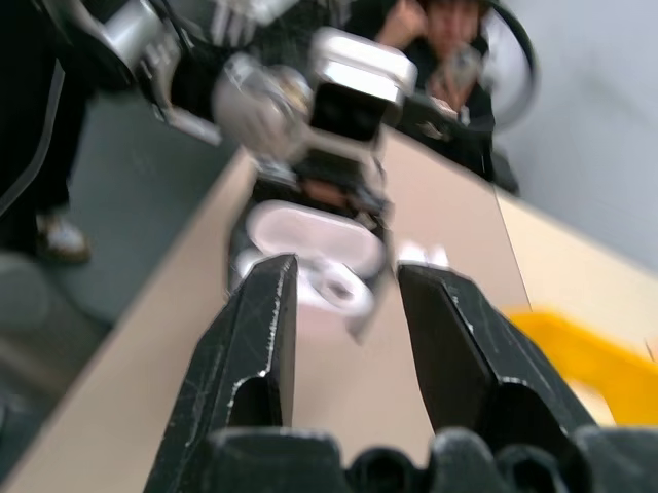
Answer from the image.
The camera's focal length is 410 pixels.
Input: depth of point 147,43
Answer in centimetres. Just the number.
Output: 28.5
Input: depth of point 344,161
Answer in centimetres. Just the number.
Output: 22.0
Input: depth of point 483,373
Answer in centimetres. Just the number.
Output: 6.0
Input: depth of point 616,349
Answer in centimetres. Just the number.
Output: 36.5
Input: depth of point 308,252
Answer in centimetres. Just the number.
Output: 16.5
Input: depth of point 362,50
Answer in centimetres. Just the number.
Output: 18.5
